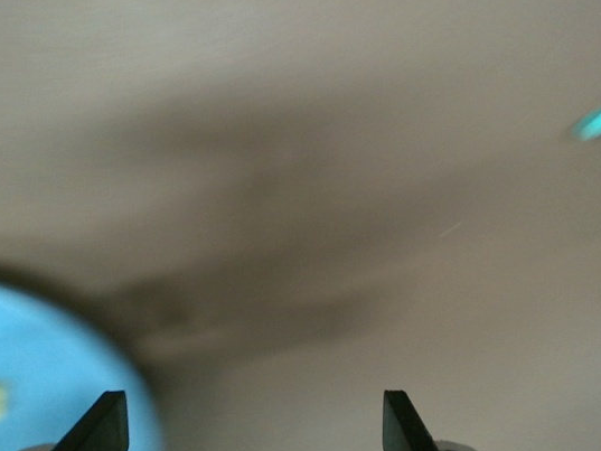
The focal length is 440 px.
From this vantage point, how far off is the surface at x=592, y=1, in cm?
21.3 cm.
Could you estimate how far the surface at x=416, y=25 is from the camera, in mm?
200 mm.
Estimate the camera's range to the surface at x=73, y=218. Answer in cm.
19.6 cm.
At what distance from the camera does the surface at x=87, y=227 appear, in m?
0.198 m.
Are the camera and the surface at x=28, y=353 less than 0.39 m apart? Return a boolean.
True
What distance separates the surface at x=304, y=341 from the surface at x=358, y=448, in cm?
9.2 cm.
